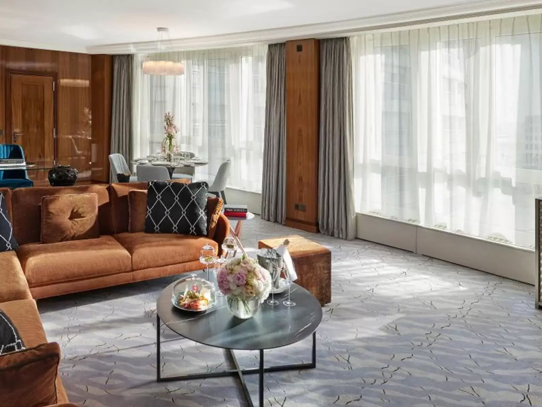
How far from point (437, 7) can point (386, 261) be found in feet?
8.00

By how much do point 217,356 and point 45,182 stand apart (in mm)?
5749

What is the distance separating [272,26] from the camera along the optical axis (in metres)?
6.06

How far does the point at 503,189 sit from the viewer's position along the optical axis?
516 centimetres

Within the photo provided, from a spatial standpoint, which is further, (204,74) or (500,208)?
(204,74)

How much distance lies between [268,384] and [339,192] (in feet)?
11.9

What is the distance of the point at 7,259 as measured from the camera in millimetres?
3337

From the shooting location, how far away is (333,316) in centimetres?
389

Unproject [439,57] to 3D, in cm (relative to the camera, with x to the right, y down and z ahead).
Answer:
(166, -147, 542)

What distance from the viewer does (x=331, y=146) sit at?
630cm

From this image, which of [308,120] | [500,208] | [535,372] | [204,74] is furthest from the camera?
[204,74]

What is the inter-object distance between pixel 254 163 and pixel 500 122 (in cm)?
327

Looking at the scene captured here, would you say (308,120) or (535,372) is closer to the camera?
(535,372)

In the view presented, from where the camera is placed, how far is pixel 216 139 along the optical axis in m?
7.67

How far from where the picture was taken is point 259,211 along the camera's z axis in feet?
24.1

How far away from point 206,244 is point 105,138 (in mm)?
5023

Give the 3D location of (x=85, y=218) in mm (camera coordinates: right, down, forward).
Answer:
(-1504, 123, 4087)

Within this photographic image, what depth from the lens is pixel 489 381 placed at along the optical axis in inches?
124

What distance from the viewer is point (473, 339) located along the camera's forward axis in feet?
12.1

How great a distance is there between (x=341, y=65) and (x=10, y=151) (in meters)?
4.22

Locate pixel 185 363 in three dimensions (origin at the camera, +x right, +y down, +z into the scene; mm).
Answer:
(-503, 907, 3041)

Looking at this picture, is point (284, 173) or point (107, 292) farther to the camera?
point (284, 173)

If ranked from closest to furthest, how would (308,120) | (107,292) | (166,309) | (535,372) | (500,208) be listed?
(166,309)
(535,372)
(107,292)
(500,208)
(308,120)
